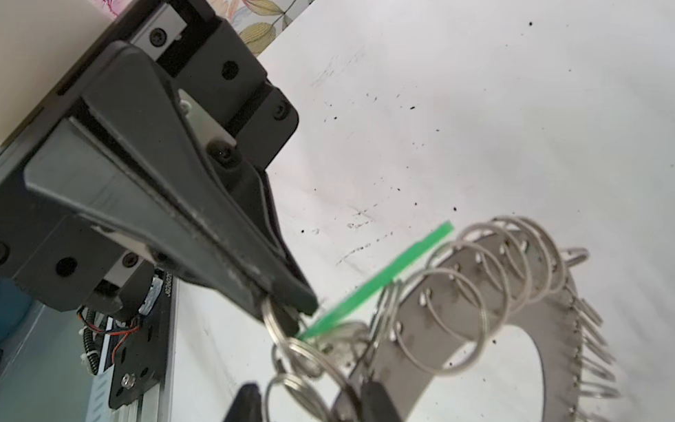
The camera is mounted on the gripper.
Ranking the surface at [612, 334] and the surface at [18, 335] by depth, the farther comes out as the surface at [18, 335].
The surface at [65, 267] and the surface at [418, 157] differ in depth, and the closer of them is the surface at [65, 267].
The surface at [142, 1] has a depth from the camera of 143 mm.
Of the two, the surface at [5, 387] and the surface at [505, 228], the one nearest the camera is the surface at [505, 228].
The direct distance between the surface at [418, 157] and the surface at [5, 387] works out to 641 mm.
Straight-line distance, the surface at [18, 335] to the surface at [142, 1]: 721 mm.
